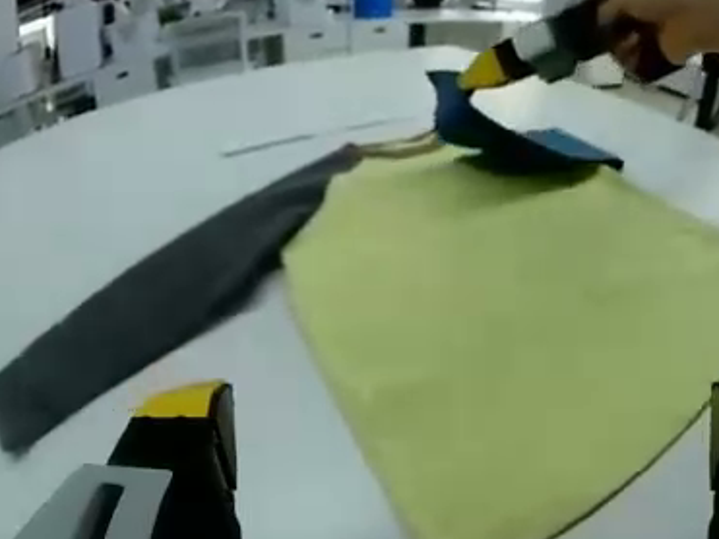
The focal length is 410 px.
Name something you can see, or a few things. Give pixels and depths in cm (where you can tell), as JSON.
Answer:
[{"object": "grey sleeve", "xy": [154, 301], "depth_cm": 28.8}, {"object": "yellow-green garment", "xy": [512, 311], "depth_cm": 24.9}, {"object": "white table", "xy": [66, 194]}]

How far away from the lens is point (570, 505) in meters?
0.149

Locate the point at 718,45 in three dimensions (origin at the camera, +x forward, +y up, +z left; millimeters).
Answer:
(167, 150, -235)

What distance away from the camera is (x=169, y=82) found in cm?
198.3

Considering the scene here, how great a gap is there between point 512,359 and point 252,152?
1.356 ft

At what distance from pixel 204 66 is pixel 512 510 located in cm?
238.7

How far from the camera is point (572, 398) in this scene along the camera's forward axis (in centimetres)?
19.3

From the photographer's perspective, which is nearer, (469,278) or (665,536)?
(665,536)

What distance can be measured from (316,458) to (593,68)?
14.692ft

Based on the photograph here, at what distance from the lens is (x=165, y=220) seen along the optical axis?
1.269ft

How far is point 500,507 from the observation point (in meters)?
0.156

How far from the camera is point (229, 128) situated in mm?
590

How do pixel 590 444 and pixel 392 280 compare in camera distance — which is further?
pixel 392 280

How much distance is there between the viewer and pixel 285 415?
0.697 feet

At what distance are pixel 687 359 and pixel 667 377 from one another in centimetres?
2.3

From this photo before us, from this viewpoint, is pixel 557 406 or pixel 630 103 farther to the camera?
pixel 630 103

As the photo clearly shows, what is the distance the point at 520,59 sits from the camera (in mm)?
261

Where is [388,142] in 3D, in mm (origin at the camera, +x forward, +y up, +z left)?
(484, 154, -32)
